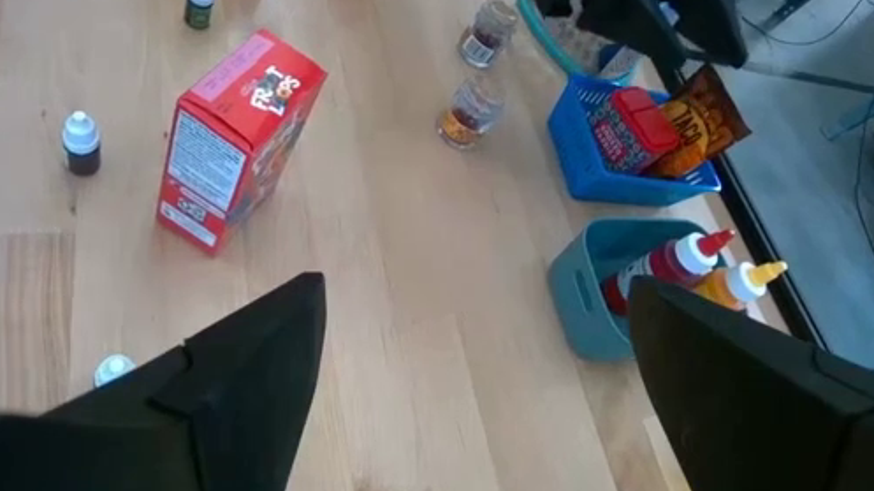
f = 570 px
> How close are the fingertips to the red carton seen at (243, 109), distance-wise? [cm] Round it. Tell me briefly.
Distance from the fingertips to the red carton: 20 cm.
